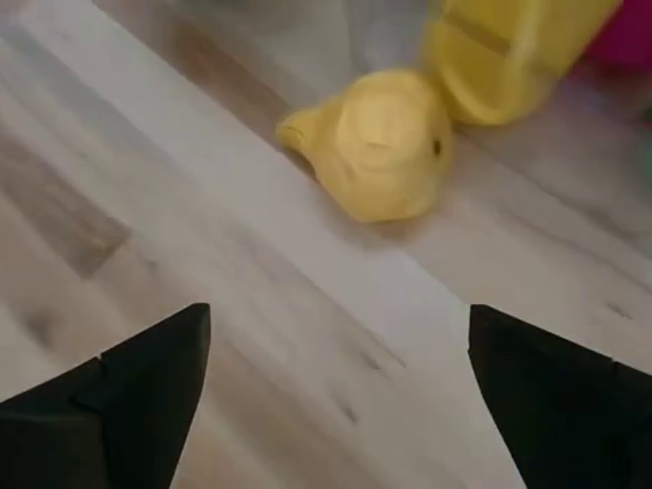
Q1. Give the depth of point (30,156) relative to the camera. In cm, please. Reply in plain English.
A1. It's about 27.7 centimeters away.

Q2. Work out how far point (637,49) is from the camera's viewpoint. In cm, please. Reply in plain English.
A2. 21.1 centimeters or so.

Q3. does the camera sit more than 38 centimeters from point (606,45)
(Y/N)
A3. N.

